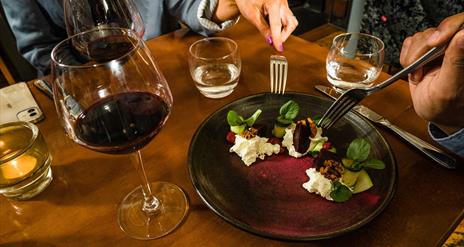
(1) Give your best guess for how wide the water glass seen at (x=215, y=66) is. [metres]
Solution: approximately 0.075 metres
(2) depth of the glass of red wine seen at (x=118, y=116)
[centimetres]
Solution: approximately 42.3 centimetres
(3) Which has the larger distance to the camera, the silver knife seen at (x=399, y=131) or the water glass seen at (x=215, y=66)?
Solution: the water glass
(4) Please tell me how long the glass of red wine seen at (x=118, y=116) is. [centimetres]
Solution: approximately 21.5 centimetres
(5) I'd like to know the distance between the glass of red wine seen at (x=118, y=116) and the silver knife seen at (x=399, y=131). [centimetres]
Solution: approximately 34.4 centimetres
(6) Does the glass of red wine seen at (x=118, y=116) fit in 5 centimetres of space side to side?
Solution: no
